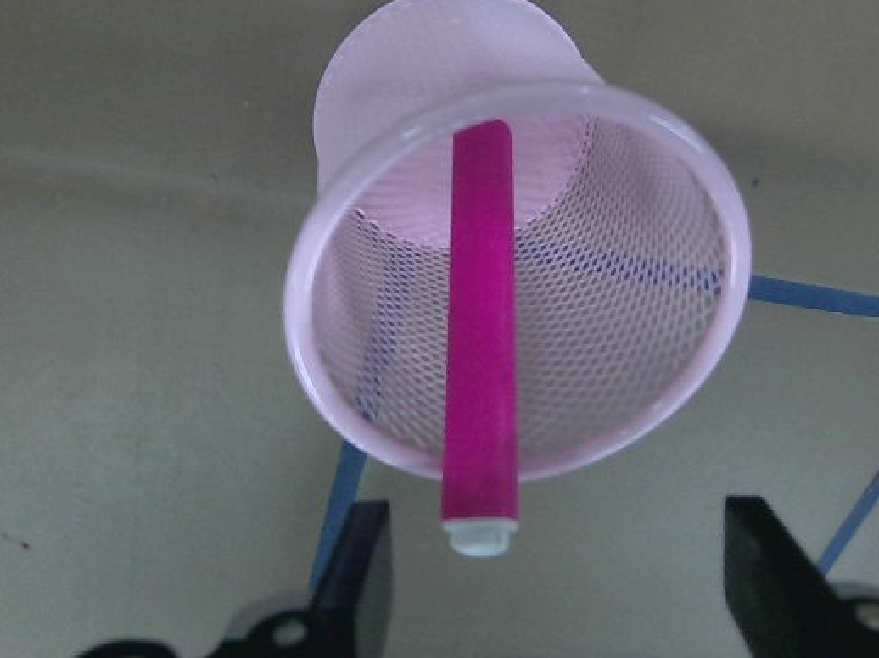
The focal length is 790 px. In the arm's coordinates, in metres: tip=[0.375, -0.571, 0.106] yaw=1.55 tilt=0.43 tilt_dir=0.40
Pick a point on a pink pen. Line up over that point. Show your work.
Pink pen: pixel (479, 351)
Spot straight below the gripper: (535, 475)
Gap right in the picture ≈ -0.010 m
Gap up in the picture ≈ 0.029 m
Picture right, in the arm's axes = (cos(yaw), sin(yaw)) = (cos(1.55), sin(1.55)) = (0.021, 1.000)
Picture up, in the arm's axes = (-sin(yaw), cos(yaw)) = (-1.000, 0.021)
Move = gap right × picture right + gap up × picture up = -0.010 × (0.021, 1.000) + 0.029 × (-1.000, 0.021) = (-0.029, -0.009) m
Target = tip + move = (0.375, -0.571) + (-0.029, -0.009) = (0.346, -0.580) m
Length of the move = √((-0.029)² + (-0.009)²) = 0.030 m
Lined up before the move (within 0.02 m)? 0.030 ≥ 0.02, so no
